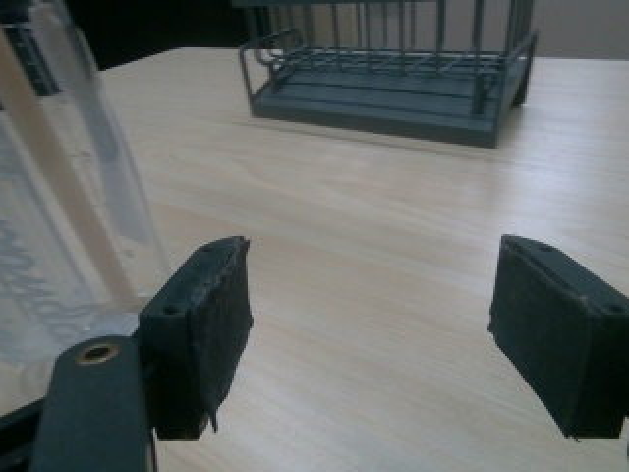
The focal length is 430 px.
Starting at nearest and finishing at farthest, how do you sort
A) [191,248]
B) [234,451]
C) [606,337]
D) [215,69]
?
[606,337]
[234,451]
[191,248]
[215,69]

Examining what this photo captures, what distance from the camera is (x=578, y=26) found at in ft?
4.442

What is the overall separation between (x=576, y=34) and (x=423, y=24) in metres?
0.542

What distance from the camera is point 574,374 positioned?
6.9cm

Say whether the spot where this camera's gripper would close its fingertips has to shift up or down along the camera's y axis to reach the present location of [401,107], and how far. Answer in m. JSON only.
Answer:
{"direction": "up", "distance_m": 0.108}

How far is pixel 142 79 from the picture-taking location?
58.3 centimetres

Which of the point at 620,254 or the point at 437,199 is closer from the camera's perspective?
the point at 620,254

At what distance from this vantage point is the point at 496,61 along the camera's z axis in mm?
317

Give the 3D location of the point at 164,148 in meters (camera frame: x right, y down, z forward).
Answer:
(-0.130, -0.076, 0.376)

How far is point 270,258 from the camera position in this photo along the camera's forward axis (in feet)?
0.753

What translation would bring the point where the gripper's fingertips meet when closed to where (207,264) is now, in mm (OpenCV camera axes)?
(-35, -1, -27)

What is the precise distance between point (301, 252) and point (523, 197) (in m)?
0.135

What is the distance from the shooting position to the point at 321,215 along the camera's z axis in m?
0.258

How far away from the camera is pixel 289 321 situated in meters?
0.190

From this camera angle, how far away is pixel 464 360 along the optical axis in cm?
16.2

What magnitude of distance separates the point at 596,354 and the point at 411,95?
1.001 feet

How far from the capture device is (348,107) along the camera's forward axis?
35.7 centimetres

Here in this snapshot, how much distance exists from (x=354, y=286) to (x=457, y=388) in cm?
6.8

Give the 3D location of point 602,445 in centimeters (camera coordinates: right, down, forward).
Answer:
(9.1, 6.6, 13.0)

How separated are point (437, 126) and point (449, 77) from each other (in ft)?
0.170

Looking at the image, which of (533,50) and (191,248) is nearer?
(191,248)

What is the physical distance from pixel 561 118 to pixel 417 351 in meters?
0.263

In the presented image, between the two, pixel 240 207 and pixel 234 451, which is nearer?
pixel 234 451

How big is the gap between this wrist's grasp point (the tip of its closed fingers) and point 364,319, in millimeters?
80

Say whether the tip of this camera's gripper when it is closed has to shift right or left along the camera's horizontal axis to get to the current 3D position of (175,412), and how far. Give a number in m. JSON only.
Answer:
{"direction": "left", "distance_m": 0.036}

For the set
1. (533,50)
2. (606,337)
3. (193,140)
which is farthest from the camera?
(193,140)

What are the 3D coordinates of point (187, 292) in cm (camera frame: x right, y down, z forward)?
(-2.2, 1.0, 7.4)
